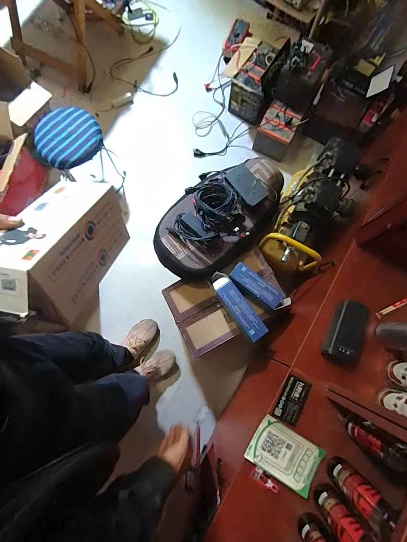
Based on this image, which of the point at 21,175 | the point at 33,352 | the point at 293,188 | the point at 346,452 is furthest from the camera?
the point at 21,175

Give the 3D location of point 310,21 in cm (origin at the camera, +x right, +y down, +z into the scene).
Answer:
(57.6, -134.3, 142.9)

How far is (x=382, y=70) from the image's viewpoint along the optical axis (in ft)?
3.810

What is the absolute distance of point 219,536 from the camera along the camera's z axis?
709 mm

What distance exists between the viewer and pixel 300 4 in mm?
1421

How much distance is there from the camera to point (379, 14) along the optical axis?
1.236 metres

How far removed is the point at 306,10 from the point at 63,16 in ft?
4.630

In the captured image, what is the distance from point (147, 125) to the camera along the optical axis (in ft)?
5.139

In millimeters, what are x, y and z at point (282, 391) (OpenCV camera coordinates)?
(213, 325, 715)

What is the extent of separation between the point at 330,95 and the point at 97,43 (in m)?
1.325

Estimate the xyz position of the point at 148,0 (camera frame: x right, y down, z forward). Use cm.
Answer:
(-34.2, -167.2, 164.1)

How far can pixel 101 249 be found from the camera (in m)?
0.486

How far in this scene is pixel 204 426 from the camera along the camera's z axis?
122.2 cm

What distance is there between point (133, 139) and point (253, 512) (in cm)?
172.1

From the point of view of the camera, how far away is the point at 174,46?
160.5 cm

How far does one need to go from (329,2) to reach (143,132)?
1132 millimetres

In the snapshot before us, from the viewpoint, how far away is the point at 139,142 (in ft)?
5.049

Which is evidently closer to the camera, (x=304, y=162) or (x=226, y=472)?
(x=226, y=472)

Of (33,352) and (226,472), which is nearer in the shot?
(33,352)

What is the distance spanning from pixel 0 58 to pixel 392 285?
1844 mm

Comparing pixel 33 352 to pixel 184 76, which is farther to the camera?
pixel 184 76

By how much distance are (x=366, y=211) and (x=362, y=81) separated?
72.2 centimetres

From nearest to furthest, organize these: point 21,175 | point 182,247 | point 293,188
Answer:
point 182,247, point 293,188, point 21,175
